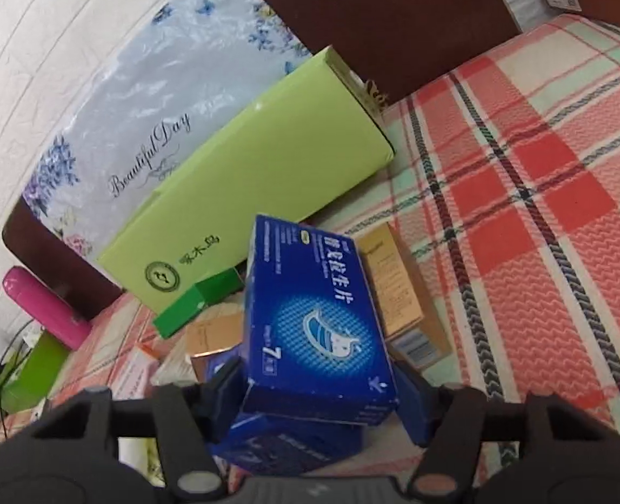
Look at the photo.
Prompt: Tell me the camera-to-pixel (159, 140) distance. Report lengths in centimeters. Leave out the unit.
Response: 46.3

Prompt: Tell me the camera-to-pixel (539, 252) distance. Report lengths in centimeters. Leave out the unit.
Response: 17.4

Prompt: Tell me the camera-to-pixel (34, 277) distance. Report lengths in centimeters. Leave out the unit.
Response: 61.7

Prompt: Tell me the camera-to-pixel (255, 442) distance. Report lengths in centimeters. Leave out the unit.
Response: 15.3

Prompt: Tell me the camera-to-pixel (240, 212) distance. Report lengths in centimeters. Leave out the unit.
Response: 31.6

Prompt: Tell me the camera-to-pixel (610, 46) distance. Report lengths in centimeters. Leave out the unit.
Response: 21.5

